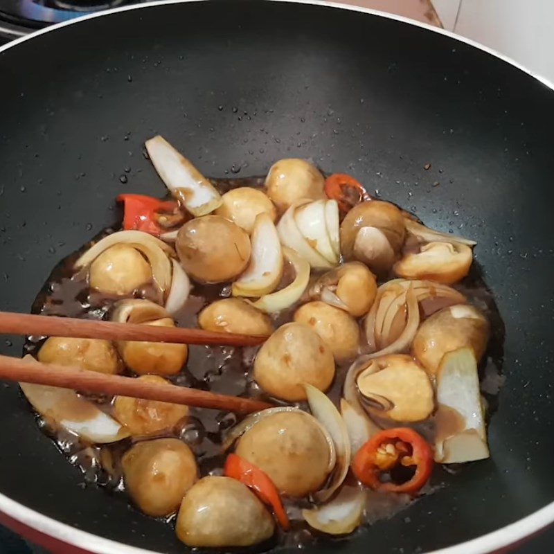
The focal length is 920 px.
**Question:** Please tell me the depth of the white onion wedge at (336, 435) as seen from the camera. Use meters.
**Answer:** 0.345

**Question:** Tell me how far it is between the white onion wedge at (336, 435) and the brown mushroom cap at (222, 515). Use meters.
**Answer:** 0.057

**Question:** Is the surface at (367, 315) set back farther from the camera than the brown mushroom cap at (222, 515)?
**Answer:** Yes.

**Question:** Taking depth into account, what's the distance between the surface at (344, 171) and the surface at (367, 315)? Use meters.
**Answer:** 0.089

**Question:** Measure the surface at (239, 48) to the surface at (363, 95), straight line. Use meters.
**Answer:** 0.062

**Question:** What is the depth value of the surface at (239, 48)? Use meters.
**Answer:** 0.431

**Question:** How far into the scene is the surface at (363, 95), counting from the camera? Use meters.
**Answer:** 0.434

